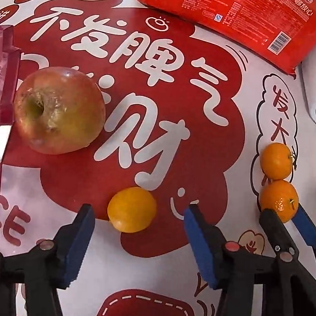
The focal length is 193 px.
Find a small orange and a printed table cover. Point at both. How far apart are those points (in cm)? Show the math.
Small orange: at (131, 209), depth: about 12.4 cm
Printed table cover: at (248, 141), depth: about 18.5 cm
Gap in the image plane: about 13.6 cm
Depth gap = 18.5 - 12.4 = 6.1 cm
Straight-line distance = sqrt(gap in the image plane^2 + depth gap^2) = sqrt(13.6^2 + 6.1^2) = 14.9 cm
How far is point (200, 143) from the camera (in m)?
0.174
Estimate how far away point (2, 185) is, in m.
0.137
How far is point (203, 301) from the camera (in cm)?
13.8
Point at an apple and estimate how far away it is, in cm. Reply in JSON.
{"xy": [59, 110], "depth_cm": 10.5}
